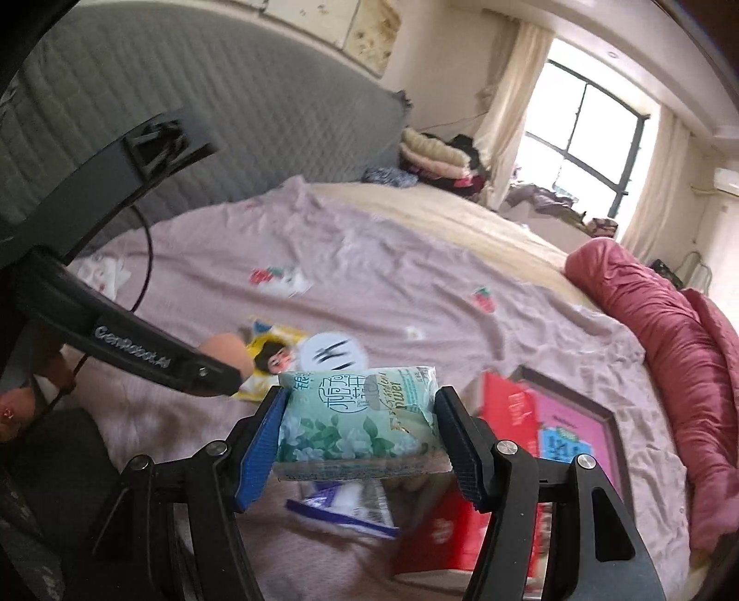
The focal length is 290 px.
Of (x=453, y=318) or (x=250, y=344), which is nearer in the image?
(x=250, y=344)

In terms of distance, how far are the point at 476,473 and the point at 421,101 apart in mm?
3068

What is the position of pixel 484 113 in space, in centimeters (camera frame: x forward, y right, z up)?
(209.6, 117.6, 198.2)

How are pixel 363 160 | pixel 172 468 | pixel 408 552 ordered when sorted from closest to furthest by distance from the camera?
pixel 172 468 → pixel 408 552 → pixel 363 160

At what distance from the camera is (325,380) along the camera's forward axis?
118 mm

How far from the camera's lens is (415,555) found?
133 mm

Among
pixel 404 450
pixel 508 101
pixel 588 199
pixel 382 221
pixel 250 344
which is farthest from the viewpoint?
pixel 588 199

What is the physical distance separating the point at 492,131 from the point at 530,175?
103.0cm

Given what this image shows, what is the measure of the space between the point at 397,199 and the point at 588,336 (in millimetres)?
865

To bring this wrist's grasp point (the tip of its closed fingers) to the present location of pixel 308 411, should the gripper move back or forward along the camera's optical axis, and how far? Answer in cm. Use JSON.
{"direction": "back", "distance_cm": 2.3}

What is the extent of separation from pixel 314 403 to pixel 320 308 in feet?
0.880

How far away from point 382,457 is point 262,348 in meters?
0.215

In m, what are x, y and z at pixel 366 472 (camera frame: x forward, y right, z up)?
(0.103, 0.001, -0.063)

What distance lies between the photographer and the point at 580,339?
1.772 feet

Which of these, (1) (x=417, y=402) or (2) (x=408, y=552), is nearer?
(1) (x=417, y=402)

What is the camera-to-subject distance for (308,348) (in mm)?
198

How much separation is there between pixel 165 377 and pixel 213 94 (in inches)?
29.25

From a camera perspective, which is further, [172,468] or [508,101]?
[508,101]

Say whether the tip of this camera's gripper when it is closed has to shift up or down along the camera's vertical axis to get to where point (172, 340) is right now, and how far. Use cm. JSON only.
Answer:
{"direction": "up", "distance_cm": 2.7}

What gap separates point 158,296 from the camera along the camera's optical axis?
308mm

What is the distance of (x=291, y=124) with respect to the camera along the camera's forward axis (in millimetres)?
766

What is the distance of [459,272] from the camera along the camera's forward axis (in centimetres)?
61.4

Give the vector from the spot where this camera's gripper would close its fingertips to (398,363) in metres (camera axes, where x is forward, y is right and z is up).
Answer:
(0.217, 0.040, -0.022)

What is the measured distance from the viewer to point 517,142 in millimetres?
2008

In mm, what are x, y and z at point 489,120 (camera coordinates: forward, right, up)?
(2053, 1185, 1862)

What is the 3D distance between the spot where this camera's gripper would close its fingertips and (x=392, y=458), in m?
0.036

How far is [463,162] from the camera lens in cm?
167.4
